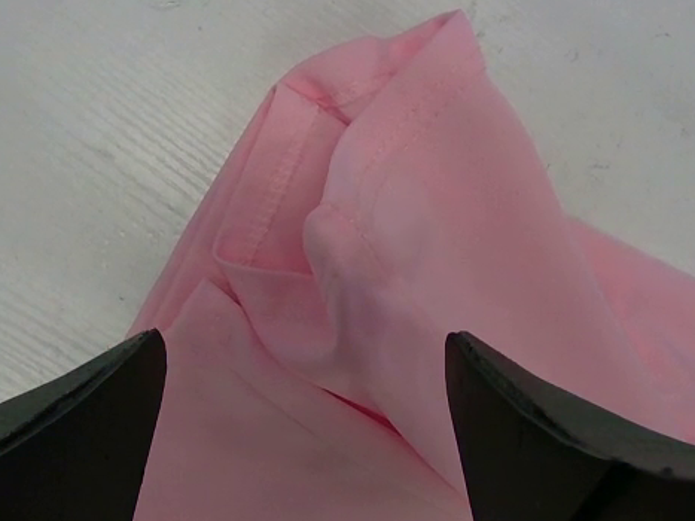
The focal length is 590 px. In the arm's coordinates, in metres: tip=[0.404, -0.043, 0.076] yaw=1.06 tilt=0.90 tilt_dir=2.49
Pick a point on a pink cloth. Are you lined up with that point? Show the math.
Pink cloth: at (380, 216)
Where the gripper would land if lowered vertically: (288, 328)
Error right in the image ≈ 0.030 m
Error up in the image ≈ 0.038 m
Image right, in the arm's axes = (cos(yaw), sin(yaw)) = (cos(1.06), sin(1.06)) = (0.489, 0.872)
Image up, in the arm's axes = (-sin(yaw), cos(yaw)) = (-0.872, 0.489)
Move = error right * image right + error up * image up = 0.030 * (0.489, 0.872) + 0.038 * (-0.872, 0.489) = (-0.018, 0.045) m
Goal = tip + move = (0.404, -0.043) + (-0.018, 0.045) = (0.386, 0.002) m
Distance to move = sqrt((-0.018)^2 + 0.045^2) = 0.048 m
Lined up (within 0.02 m)? 0.048 >= 0.02, so no
